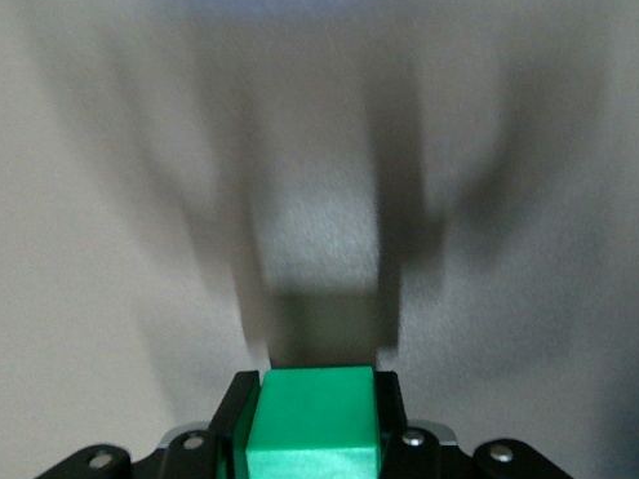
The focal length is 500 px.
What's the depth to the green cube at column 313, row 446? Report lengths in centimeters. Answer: That's 12.9 centimeters.
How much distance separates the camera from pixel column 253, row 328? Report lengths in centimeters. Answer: The depth is 17.2 centimeters.
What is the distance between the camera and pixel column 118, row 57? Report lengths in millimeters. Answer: Estimated at 128 millimeters.
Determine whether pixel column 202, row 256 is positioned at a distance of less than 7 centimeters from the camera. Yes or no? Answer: no
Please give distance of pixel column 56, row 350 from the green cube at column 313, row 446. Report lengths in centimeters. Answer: roughly 10.7 centimeters
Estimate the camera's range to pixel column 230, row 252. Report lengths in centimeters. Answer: The depth is 15.7 centimeters.
